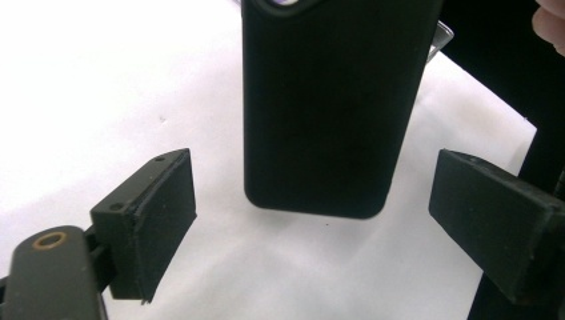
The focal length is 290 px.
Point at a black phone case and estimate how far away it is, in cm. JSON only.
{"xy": [336, 51], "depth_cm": 11.5}
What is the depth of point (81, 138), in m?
0.181
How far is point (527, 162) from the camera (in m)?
0.347
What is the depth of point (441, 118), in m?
0.329
